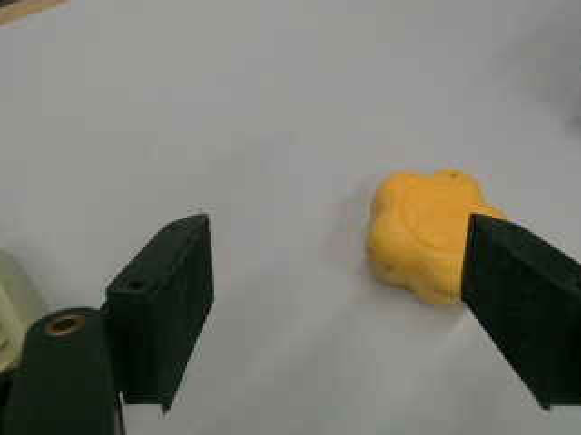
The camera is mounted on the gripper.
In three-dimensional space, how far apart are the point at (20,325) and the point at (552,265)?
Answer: ~172 millimetres
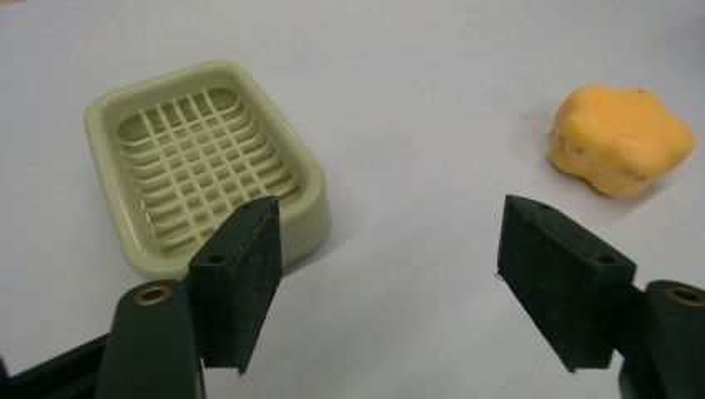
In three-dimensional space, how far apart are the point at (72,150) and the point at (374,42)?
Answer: ~212 millimetres
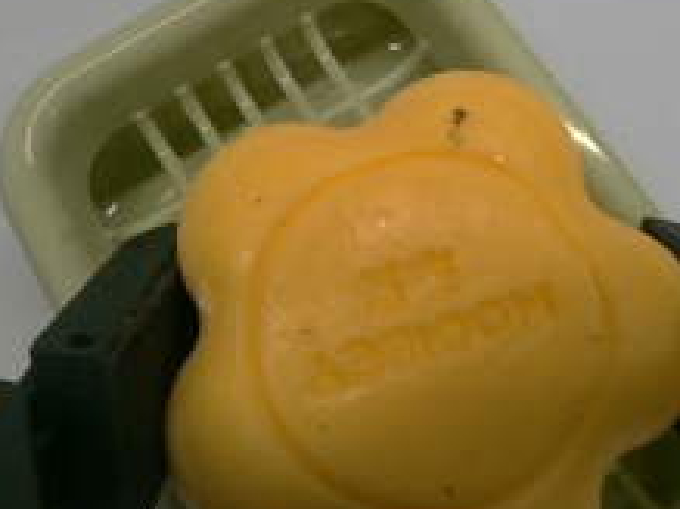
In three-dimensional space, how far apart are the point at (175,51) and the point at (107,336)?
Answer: ~63 millimetres
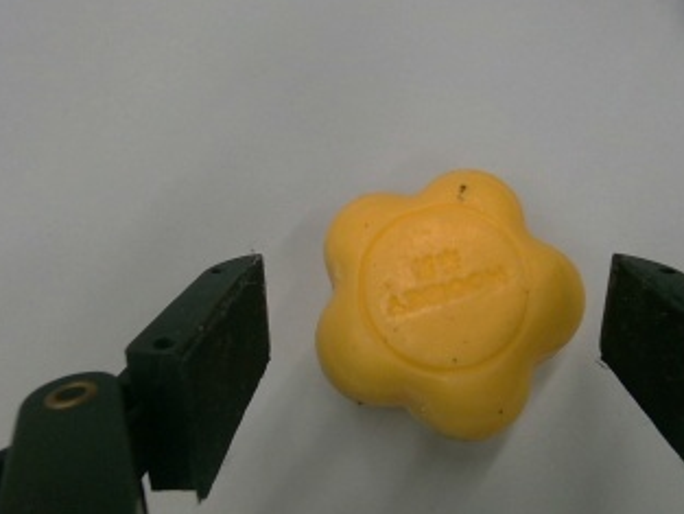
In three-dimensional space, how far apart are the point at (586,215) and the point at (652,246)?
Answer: ~21 millimetres
